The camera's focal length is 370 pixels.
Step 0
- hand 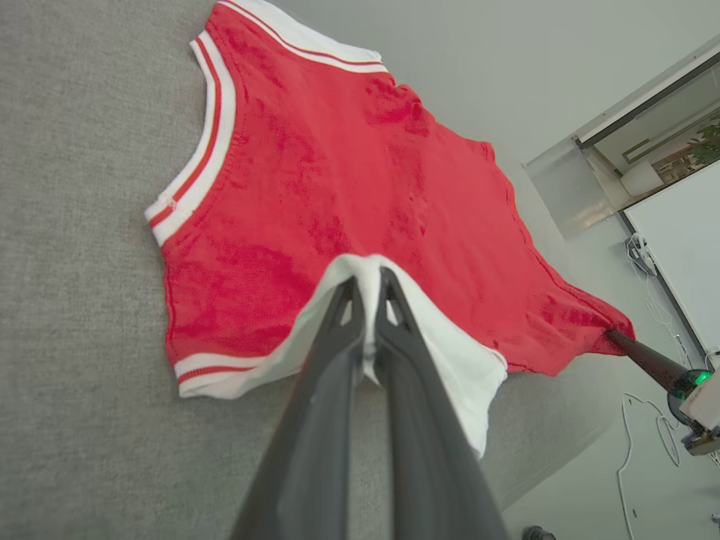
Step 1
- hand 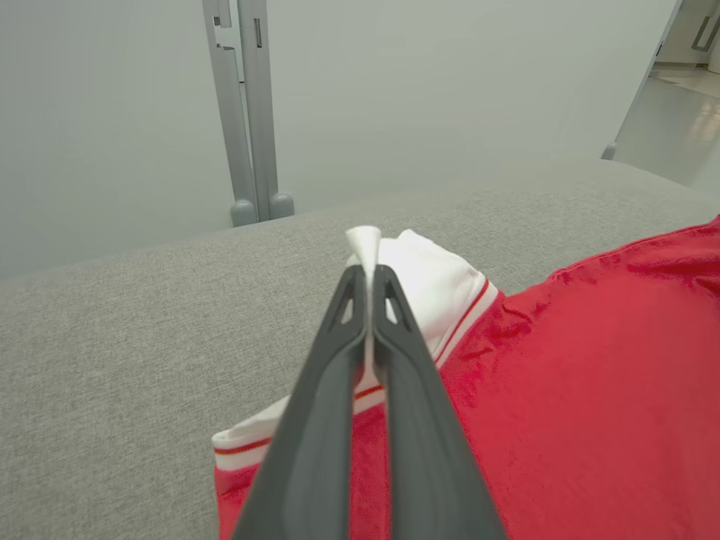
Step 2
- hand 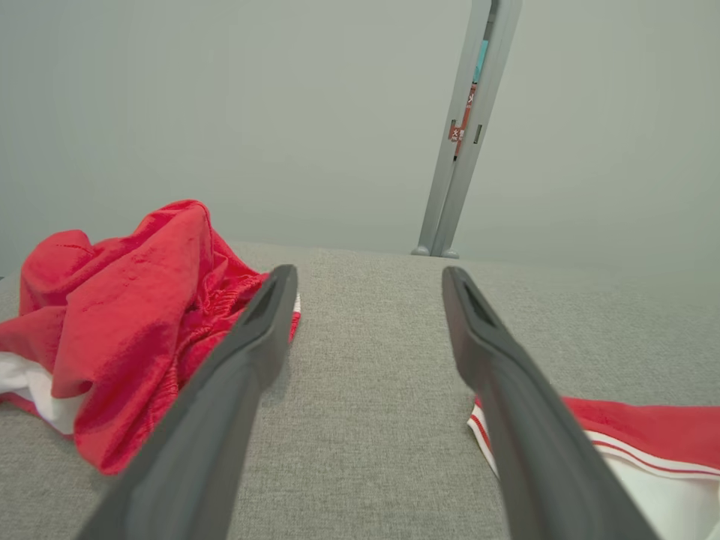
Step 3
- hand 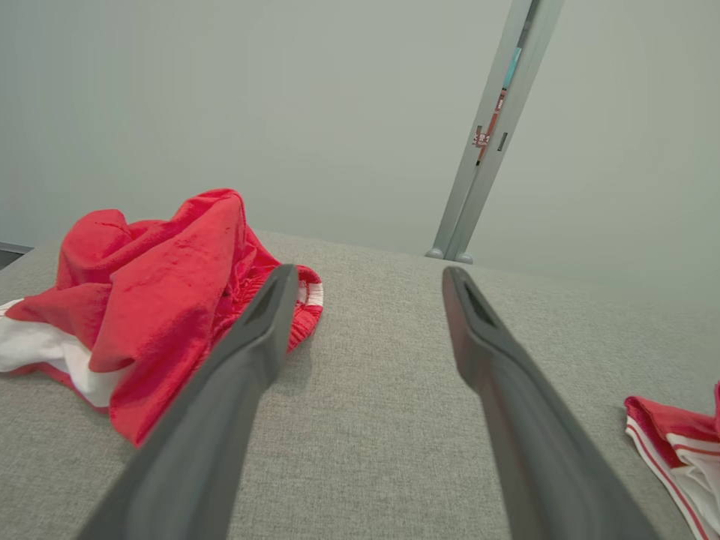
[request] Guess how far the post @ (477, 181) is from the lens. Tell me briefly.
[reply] Maybe 70.9 centimetres.
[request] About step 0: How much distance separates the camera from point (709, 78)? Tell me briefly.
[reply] Approximately 318.4 centimetres.
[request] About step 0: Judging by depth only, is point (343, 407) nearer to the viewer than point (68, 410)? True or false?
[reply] true
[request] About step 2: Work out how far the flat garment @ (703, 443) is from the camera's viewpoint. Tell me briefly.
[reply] Roughly 23.8 centimetres.
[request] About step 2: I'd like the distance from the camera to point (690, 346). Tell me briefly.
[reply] Depth: 35.9 centimetres.
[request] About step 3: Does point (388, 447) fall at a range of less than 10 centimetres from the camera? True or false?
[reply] false
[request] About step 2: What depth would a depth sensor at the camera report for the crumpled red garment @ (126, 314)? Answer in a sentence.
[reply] That's 17.7 centimetres.
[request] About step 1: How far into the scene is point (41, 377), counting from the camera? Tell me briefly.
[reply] Depth: 18.9 centimetres.
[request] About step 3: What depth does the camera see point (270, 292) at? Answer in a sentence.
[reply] It's 9.5 centimetres away.
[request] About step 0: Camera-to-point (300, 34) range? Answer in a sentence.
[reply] It's 30.4 centimetres away.
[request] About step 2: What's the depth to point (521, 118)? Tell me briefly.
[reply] Around 66.1 centimetres.
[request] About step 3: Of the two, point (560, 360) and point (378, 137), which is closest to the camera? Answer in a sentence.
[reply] The nearer one is point (560, 360).
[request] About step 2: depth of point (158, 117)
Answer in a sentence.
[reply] That's 61.6 centimetres.
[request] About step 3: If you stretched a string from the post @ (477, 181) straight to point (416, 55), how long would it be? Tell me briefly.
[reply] About 25.5 centimetres apart.
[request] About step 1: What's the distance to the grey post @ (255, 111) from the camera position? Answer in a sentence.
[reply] The grey post @ (255, 111) sits about 53.2 centimetres away.
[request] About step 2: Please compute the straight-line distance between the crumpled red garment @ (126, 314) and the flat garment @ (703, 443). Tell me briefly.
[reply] Close to 36.1 centimetres.
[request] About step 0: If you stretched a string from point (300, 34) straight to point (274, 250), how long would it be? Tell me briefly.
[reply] Around 22.2 centimetres, point to point.
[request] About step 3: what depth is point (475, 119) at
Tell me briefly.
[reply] Looks like 64.9 centimetres.
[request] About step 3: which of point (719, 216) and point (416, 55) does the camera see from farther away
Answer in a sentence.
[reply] Point (719, 216) is more distant.
